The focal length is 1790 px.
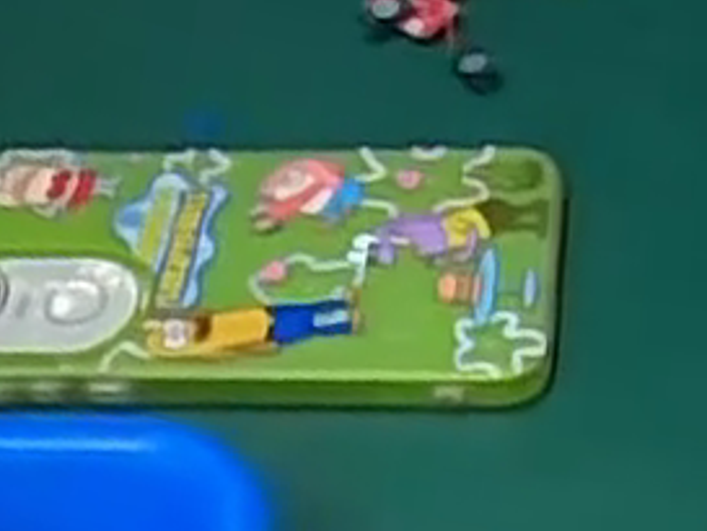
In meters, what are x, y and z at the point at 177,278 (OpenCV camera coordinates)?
(-0.040, 0.003, 0.414)

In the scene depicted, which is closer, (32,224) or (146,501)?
(146,501)

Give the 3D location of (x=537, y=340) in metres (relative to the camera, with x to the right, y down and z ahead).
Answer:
(0.039, 0.016, 0.382)

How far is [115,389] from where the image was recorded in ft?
1.291

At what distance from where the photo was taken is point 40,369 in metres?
0.399

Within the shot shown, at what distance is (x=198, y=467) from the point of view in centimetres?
33.4

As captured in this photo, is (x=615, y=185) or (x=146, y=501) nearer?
(x=146, y=501)

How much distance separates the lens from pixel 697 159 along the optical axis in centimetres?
42.8

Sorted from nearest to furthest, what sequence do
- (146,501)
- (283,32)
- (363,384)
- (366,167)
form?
(146,501) → (363,384) → (366,167) → (283,32)

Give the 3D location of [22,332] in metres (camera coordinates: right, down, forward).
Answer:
(-0.074, 0.015, 0.405)

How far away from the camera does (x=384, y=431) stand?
38.8cm

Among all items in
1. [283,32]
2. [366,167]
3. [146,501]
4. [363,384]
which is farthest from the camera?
[283,32]

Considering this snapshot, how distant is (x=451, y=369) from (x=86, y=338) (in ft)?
0.274

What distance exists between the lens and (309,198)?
0.425 meters

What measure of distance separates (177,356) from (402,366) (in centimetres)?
5.0

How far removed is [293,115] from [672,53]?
39.0 centimetres

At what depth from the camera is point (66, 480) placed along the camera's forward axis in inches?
13.60

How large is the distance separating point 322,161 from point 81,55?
1.362ft

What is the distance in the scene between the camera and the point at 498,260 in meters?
0.402

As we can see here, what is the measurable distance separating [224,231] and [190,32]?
15.60 inches

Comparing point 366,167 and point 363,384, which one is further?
point 366,167

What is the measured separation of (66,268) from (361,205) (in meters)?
0.070

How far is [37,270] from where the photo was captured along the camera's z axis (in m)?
0.418
